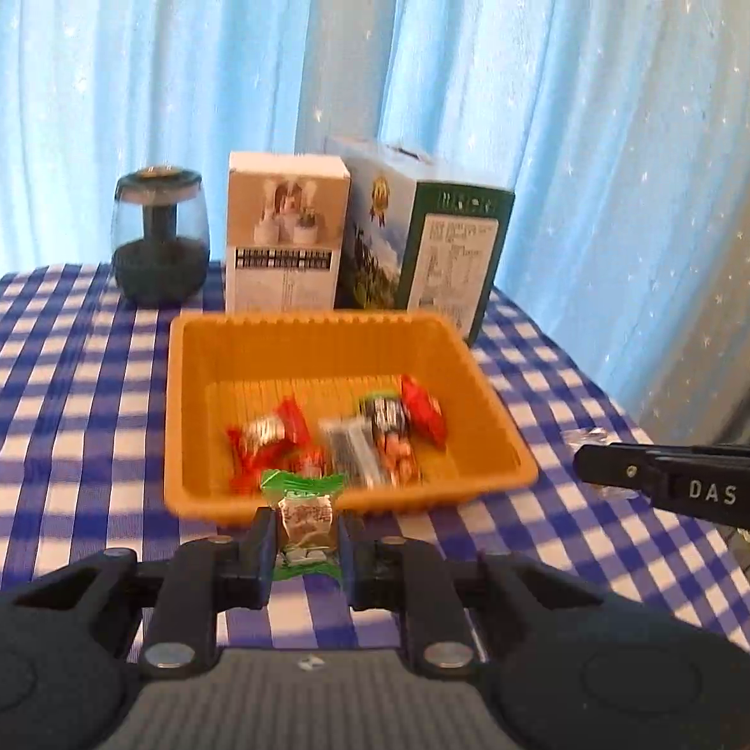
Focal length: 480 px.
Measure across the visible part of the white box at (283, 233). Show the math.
Actual size ≈ 13.1 cm
Edges: (227, 231), (342, 236)
Size in the image = √((342 - 227)² + (236 - 231)²) = 115 px
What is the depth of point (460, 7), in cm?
52.3
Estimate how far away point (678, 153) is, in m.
0.597
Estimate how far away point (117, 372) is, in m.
0.467
